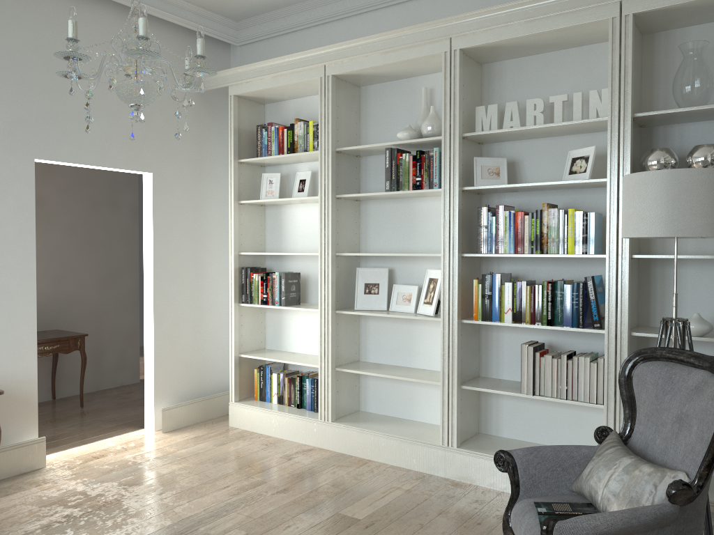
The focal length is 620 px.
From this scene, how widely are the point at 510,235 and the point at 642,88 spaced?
109 cm

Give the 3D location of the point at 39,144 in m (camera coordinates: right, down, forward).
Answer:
(-2.07, -0.80, 4.04)

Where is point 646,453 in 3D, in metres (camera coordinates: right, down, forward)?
(1.12, 0.72, 2.38)

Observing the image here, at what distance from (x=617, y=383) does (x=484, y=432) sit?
1.11 metres

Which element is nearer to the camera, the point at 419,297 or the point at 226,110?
the point at 419,297

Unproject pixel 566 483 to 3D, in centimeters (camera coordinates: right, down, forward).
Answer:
(86, 88, 253)

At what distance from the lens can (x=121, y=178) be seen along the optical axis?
6.35m

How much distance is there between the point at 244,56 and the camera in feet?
17.4

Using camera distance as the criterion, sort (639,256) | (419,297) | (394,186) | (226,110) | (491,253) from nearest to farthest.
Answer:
1. (639,256)
2. (491,253)
3. (394,186)
4. (419,297)
5. (226,110)

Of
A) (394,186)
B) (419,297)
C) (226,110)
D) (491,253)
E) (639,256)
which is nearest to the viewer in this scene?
(639,256)

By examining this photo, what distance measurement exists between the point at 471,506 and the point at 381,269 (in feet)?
5.63

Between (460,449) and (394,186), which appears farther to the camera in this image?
(394,186)

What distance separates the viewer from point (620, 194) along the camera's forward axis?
10.5 ft

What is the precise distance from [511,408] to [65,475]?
112 inches

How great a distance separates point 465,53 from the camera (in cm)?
382

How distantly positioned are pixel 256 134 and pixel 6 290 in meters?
2.14

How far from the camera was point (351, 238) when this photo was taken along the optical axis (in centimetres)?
456

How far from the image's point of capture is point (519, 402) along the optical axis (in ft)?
13.0

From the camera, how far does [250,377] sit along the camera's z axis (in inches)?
200

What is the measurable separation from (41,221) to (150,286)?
1.68 meters

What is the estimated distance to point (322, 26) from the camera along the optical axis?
15.8ft

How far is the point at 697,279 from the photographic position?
3354mm

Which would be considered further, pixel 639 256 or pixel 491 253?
pixel 491 253
